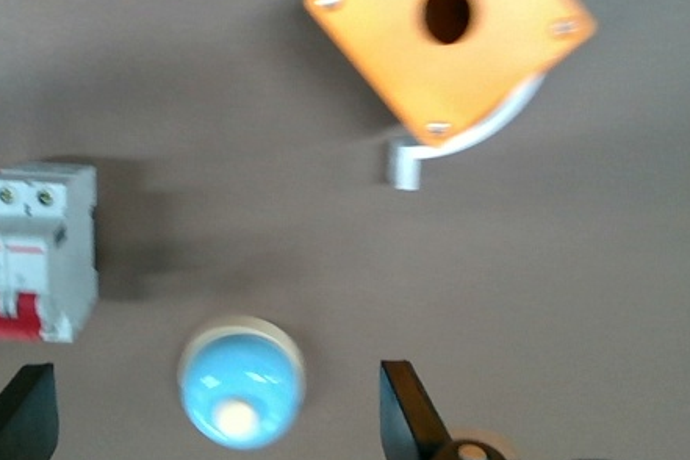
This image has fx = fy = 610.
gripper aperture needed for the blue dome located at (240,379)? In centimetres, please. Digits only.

6.4

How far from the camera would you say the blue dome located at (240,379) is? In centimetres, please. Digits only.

29.3

